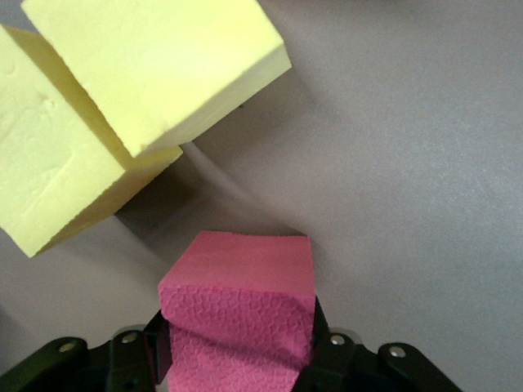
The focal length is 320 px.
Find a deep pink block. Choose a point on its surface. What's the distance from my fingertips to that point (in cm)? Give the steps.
Where the fingertips would meet: pixel (244, 319), depth ≈ 16.4 cm
Deep pink block: pixel (239, 297), depth ≈ 11.7 cm
Forward = object depth − fingertip depth = 11.7 − 16.4 = -4.7 cm
Right of the fingertips ≈ 0.1 cm
Down from the fingertips ≈ -2.6 cm
Straight-line distance = √(forward² + right² + down²) = √((-4.7)² + 0.1² + (-2.6)²) = 5.4 cm
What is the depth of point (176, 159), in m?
0.170
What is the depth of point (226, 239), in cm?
16.5
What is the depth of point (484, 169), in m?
0.153
